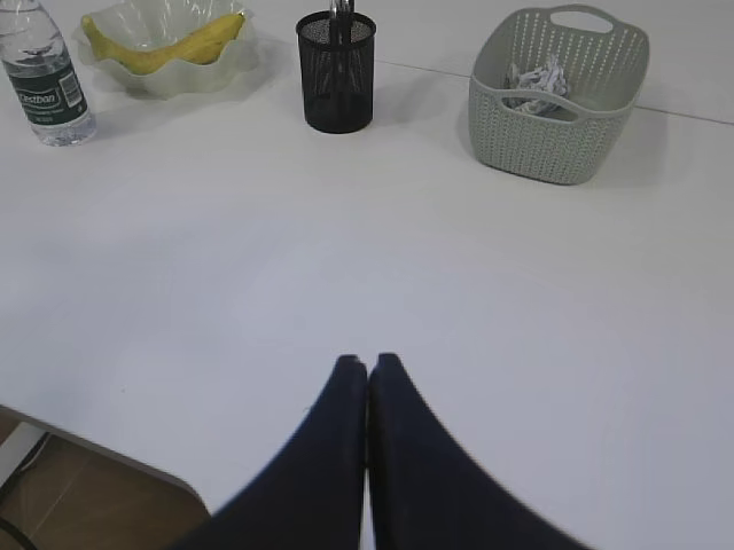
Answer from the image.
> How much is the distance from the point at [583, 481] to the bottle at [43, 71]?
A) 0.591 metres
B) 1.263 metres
A)
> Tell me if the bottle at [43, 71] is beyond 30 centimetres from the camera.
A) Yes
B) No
A)
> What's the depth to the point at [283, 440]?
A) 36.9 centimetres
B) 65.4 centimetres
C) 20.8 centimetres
A)
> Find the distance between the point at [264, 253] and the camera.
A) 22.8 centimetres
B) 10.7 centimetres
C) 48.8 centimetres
C)
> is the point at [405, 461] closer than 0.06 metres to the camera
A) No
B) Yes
A)
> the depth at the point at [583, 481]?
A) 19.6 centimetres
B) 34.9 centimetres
B)
